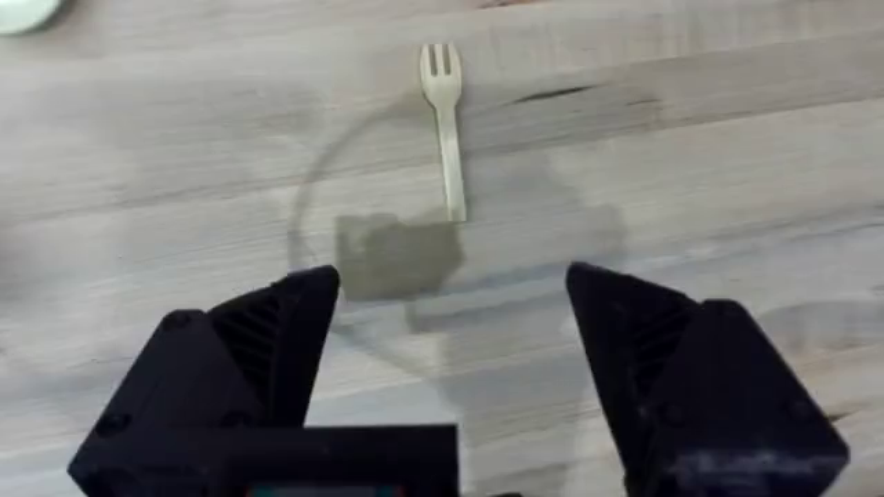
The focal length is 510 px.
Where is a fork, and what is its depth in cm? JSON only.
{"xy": [445, 127], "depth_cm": 32.1}
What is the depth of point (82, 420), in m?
0.326
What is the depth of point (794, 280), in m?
0.367
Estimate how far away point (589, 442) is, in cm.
36.9
